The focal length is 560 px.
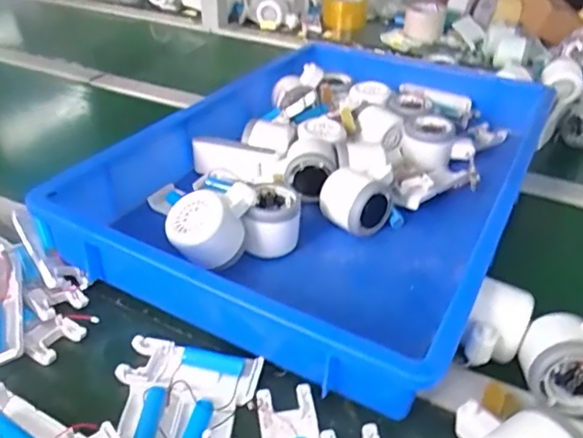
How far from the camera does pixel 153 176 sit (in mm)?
597

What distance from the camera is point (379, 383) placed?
0.405 meters

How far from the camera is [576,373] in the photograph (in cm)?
39.1

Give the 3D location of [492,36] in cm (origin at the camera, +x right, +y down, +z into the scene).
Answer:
(35.2, -31.9, 98.1)

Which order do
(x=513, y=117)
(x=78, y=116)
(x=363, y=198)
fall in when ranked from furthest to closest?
1. (x=78, y=116)
2. (x=513, y=117)
3. (x=363, y=198)

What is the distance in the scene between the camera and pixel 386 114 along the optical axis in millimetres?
684

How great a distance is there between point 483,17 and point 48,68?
2.711 ft

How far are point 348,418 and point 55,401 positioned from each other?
0.733ft

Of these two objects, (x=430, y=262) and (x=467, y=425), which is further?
(x=430, y=262)

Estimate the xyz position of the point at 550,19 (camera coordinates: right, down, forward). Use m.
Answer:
(0.475, -0.366, 1.028)

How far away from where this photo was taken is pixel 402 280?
512mm

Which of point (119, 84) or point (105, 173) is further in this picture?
point (119, 84)

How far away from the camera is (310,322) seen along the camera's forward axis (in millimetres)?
376

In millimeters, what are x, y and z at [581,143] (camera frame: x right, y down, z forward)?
(383, -100, 741)

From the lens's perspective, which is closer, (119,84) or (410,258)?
(410,258)

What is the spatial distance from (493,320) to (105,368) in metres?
0.306

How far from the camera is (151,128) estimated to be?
589 mm

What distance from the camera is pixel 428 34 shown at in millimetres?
1124

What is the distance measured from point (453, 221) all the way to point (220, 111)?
0.301m

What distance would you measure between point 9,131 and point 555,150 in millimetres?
2090

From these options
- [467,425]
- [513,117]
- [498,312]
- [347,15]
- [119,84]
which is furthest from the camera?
[347,15]

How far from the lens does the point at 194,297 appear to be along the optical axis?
490mm

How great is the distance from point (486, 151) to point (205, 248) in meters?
0.412
